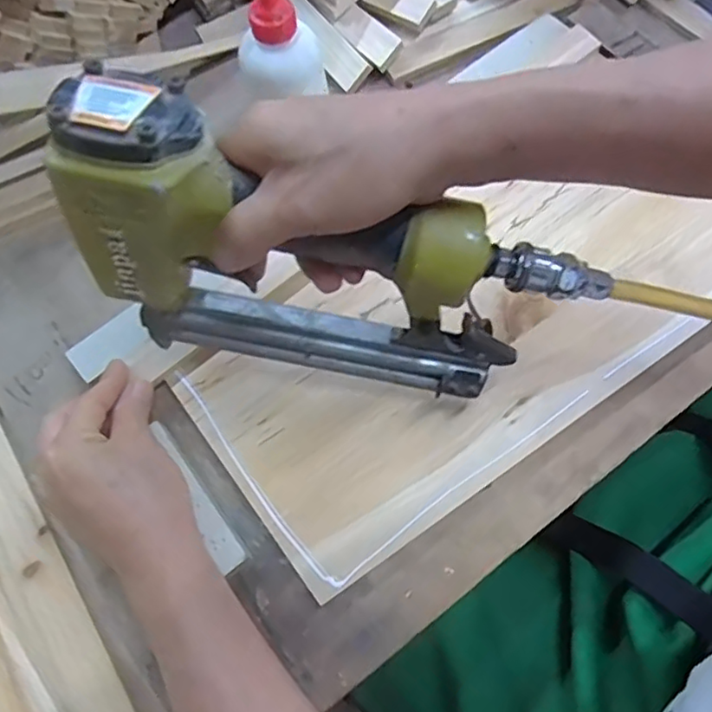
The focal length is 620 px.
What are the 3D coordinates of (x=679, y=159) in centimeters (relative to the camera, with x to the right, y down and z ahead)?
(12.9, -7.8, 24.6)

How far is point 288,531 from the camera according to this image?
0.369 m

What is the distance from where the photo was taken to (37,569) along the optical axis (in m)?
0.374

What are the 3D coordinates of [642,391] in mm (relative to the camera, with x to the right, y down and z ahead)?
(188, 24, 405)

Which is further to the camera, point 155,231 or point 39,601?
point 39,601

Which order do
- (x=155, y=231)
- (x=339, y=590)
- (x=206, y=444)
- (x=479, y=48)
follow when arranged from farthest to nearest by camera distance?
(x=479, y=48)
(x=206, y=444)
(x=339, y=590)
(x=155, y=231)

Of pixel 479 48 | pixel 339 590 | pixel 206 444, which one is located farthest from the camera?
pixel 479 48

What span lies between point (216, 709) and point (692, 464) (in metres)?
0.396

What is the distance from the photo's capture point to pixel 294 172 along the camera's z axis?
253 mm

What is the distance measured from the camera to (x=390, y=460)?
0.383 metres

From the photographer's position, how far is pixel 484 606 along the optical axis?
17.78 inches

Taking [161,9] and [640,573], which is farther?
[161,9]

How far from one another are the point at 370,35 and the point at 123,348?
318 millimetres

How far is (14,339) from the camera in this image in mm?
437

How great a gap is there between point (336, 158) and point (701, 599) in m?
0.346

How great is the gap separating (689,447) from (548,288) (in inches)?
10.95

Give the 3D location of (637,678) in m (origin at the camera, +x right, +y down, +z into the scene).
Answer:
(0.173, 0.198, 0.379)

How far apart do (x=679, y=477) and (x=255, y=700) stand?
368 millimetres

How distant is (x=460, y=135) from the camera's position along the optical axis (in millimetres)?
240

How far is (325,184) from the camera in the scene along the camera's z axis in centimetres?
25.0

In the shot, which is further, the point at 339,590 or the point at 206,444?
the point at 206,444

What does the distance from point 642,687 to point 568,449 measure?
0.149 meters

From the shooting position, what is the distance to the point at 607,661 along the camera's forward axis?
0.392 metres
